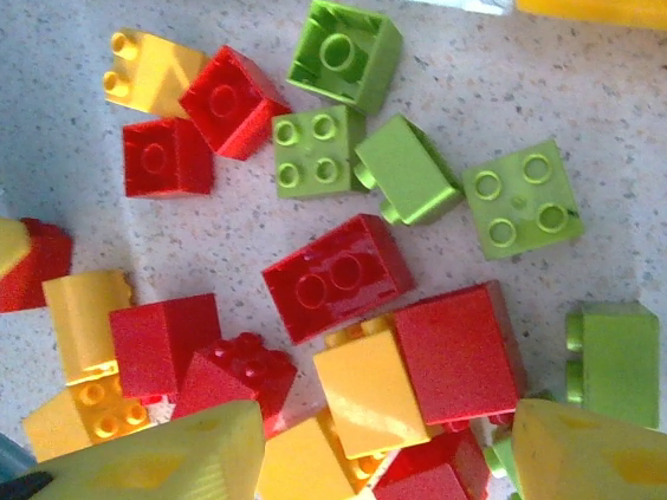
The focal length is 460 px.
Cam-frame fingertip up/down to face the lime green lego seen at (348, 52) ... up
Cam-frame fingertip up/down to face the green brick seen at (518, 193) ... up
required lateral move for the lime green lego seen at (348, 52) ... left
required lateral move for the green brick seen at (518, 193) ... right
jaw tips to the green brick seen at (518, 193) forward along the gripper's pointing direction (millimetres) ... 74
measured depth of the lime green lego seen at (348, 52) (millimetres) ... 174
